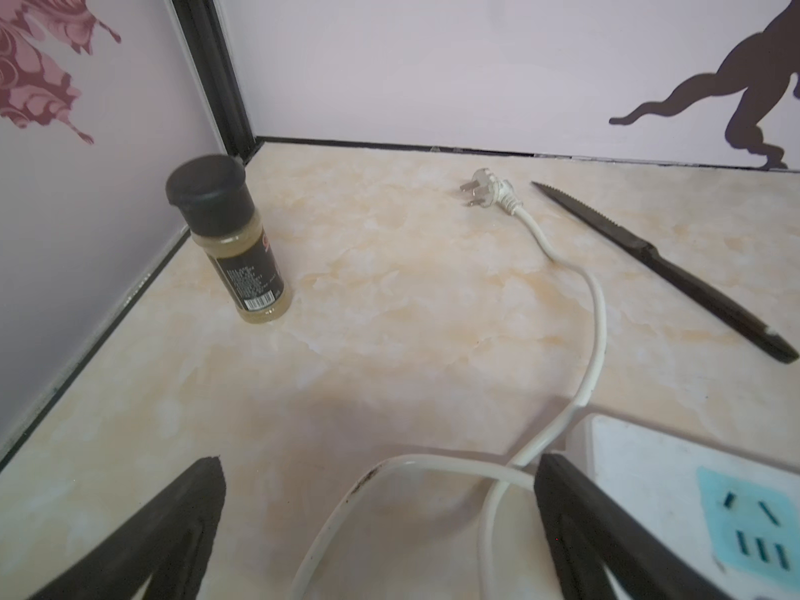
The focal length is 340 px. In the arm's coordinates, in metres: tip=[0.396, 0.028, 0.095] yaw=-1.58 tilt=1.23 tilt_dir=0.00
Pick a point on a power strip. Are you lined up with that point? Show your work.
Power strip: at (756, 523)
Where the gripper would land if lowered vertically: (381, 539)
Offset right in the image ≈ 0.152 m
Offset up in the image ≈ -0.001 m
Image right, in the arm's axes = (cos(yaw), sin(yaw)) = (cos(-1.58), sin(-1.58)) = (-0.009, -1.000)
Image up, in the arm's axes = (-sin(yaw), cos(yaw)) = (1.000, -0.009)
Move = offset right · image right + offset up · image up = 0.152 · (-0.009, -1.000) + (-0.001) · (1.000, -0.009) = (-0.002, -0.152) m
New position = tip + move = (0.396, 0.028) + (-0.002, -0.152) = (0.394, -0.124) m
Distance to move = √((-0.002)² + (-0.152)²) = 0.152 m
Lined up (within 0.02 m)? 0.152 ≥ 0.02, so no
